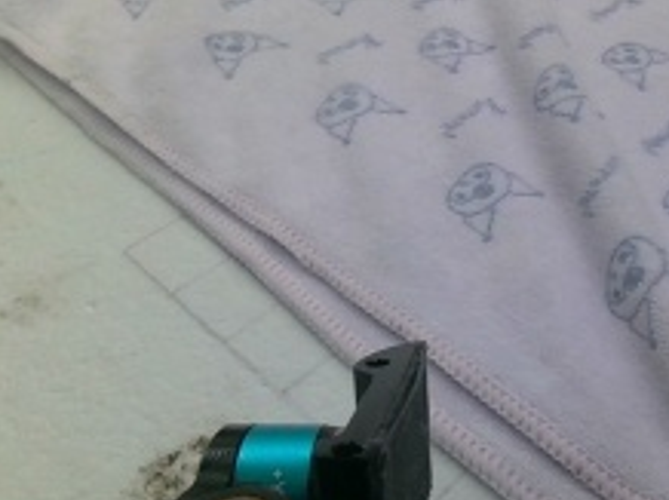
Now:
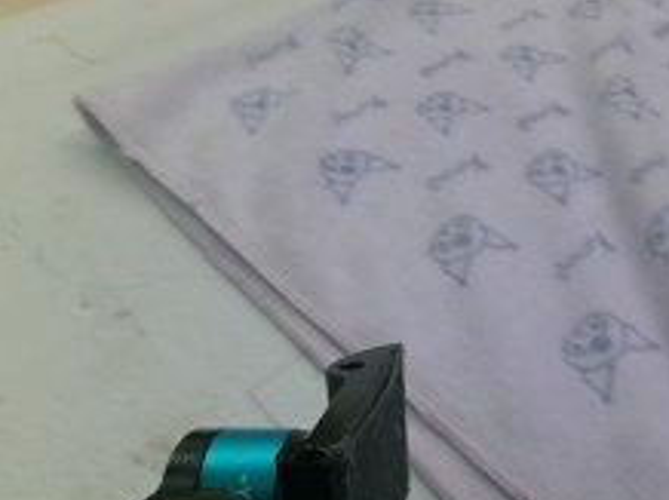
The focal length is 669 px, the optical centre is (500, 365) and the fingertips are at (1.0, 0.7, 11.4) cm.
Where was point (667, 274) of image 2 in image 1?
[555, 130]
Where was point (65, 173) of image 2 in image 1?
out of view
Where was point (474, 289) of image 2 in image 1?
[357, 147]
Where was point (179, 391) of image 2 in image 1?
[50, 252]
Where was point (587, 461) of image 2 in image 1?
[465, 292]
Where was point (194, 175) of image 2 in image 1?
[70, 53]
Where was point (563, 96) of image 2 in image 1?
out of view
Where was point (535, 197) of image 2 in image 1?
[426, 68]
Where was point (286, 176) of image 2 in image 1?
[170, 54]
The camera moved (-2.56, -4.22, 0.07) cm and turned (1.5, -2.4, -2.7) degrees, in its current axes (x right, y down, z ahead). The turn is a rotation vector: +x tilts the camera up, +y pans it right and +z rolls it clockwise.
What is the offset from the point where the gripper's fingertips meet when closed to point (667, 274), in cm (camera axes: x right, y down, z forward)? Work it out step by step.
In image 1: (555, 130)
Lens distortion: small
Without the rotation = (555, 130) rotated by (-1.5, 2.4, 2.7) degrees = (593, 152)
Shift in y = 152 - 274 = -122 px
Pixels from centre = 152 - 365 = -213 px
Depth = (focal length · move down - pixels from centre · move ahead) / shift = (669 · (-4.22) - (-213) · 0.07) / (-122) = (-2823.18 - (-14.91)) / (-122) = -2808.27 / (-122) = 23.0 cm
Right of the camera = (x - centre x) · depth / focal length = (667 - 500) · 23.0 / 669 = 5.7 cm
Down from the camera = (y - centre y) · depth / focal length = (274 - 365) · 23.0 / 669 = -3.1 cm
From the fingertips = (right, down, depth) - fingertips = (5.7, -3.1, 23.0) - (1.0, 0.7, 11.4) = (4.7, -3.8, 11.6) cm
Between the fingers? no
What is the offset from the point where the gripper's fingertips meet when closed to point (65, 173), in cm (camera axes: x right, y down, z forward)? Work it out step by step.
In image 1: out of view, so can't triangulate
Estimated depth ≈ 24.9 cm
Right of the camera ≈ -16.4 cm
Down from the camera ≈ -7.2 cm
From the fingertips = (right, down, depth) - fingertips = (-16.4, -7.2, 24.9) - (1.0, 0.7, 11.4) = (-17.4, -7.9, 13.5) cm
Between the fingers? no
